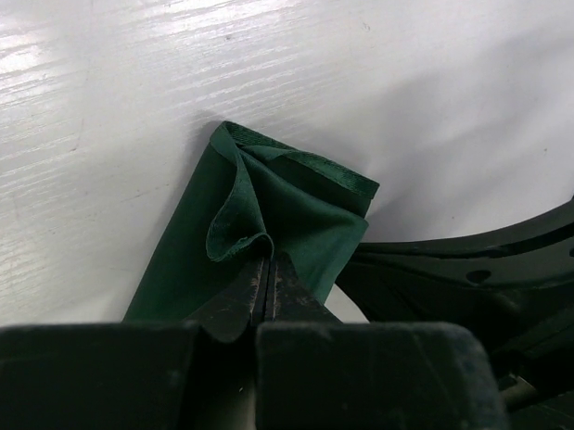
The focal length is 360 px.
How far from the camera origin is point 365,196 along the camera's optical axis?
17.3cm

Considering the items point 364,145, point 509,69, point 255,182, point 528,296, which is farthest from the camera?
point 509,69

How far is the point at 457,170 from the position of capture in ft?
0.716

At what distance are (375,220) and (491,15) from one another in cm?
12.0

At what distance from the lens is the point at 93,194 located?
5.32 inches

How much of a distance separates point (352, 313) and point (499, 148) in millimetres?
139

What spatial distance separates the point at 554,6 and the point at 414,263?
0.562 feet

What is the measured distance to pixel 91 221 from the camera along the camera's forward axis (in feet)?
0.455

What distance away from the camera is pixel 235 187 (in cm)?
13.8

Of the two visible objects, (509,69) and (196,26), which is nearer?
(196,26)

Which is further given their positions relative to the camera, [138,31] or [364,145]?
[364,145]

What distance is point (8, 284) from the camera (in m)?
0.135

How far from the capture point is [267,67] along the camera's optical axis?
14.5 cm

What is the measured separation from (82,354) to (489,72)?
0.755 feet

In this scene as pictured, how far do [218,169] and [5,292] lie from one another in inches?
3.65

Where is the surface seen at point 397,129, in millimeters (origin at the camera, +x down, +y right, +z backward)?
(-44, 57, -186)

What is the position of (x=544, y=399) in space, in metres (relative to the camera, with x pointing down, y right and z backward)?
(0.063, 0.088, -0.122)

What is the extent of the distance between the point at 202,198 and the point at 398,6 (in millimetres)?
120

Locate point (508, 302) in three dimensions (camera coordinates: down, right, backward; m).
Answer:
(0.031, 0.078, -0.126)

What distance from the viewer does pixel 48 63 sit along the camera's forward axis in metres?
0.115

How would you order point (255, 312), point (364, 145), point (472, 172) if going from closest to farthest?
point (255, 312)
point (364, 145)
point (472, 172)

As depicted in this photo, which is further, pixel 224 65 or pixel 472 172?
pixel 472 172

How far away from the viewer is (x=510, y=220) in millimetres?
265
